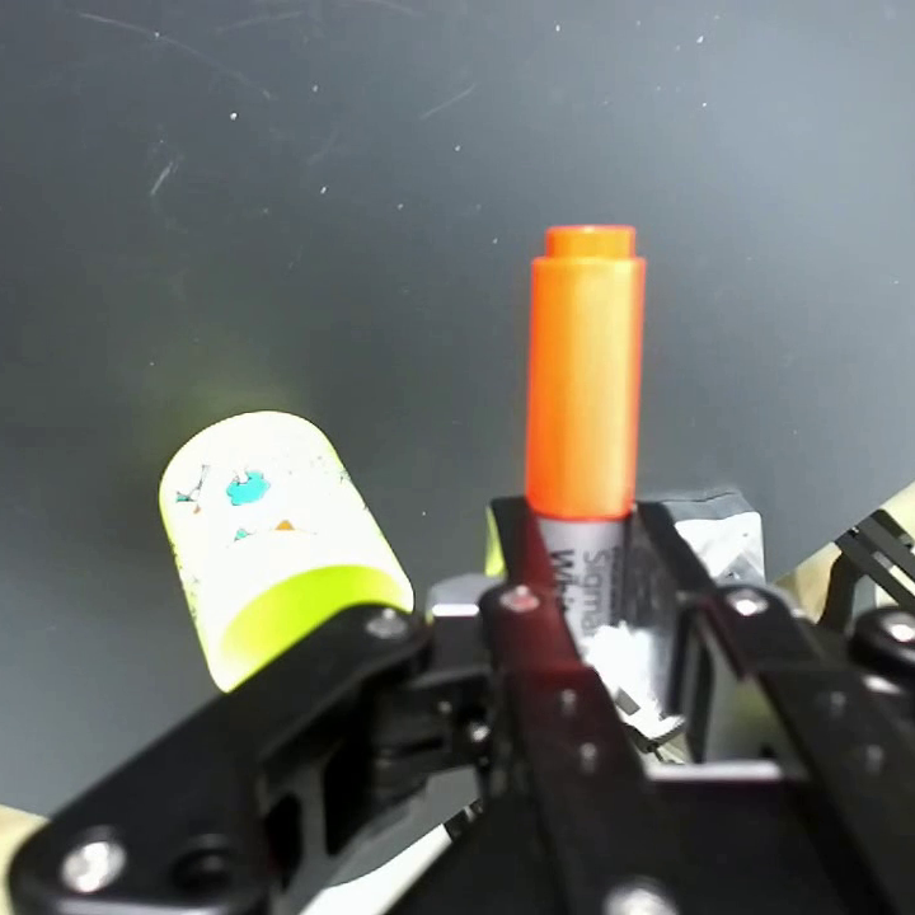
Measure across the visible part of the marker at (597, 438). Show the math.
Actual size ≈ 1.9 cm
Endpoints: (527, 436), (637, 440)
Size in pixels = √((637 - 527)² + (440 - 436)²) = 110 px
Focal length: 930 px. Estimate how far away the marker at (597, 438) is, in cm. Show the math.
Depth = focal length · actual size / size in pixels = 930 · 1.9 / 110 = 16.1 cm
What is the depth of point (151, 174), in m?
0.32
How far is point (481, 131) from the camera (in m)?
0.36
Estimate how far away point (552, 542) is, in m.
0.16
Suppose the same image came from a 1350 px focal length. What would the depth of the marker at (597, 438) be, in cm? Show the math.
Depth = focal length · actual size / size in pixels = 1350 · 1.9 / 110 = 23.3 cm
